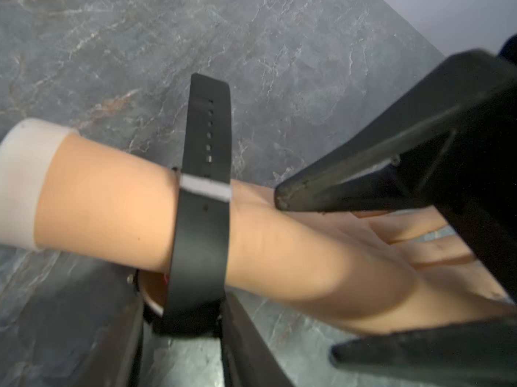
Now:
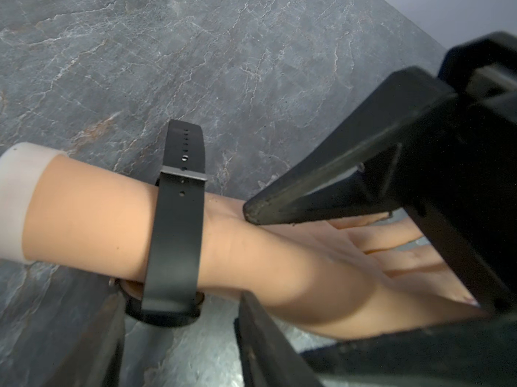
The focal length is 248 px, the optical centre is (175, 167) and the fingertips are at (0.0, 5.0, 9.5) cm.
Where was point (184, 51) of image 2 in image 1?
[203, 38]
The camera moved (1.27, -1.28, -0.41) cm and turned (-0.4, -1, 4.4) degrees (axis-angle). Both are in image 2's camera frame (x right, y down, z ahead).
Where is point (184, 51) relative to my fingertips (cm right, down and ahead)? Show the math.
In image 1: (203, 38)
Lens distortion: small
Without the rotation = (203, 38) rotated by (0.4, 1, -4.4) degrees = (197, 34)
Shift in y = 34 − 51 = -17 px
Pixels from centre = 34 − 167 = -133 px
Depth = (focal length × move down − pixels from centre × move ahead) ÷ shift = (248 × (-1.28) − (-133) × (-0.41)) ÷ (-17) = (-317.44 − 54.53) ÷ (-17) = -371.97 ÷ (-17) = 21.9 cm
Right of the camera ≈ 0.7 cm
Down from the camera ≈ -9.6 cm
Offset = (right, down, depth) − fingertips = (0.7, -9.6, 21.9) − (0.0, 5.0, 9.5) = (0.7, -14.6, 12.4) cm
Between the fingers? no
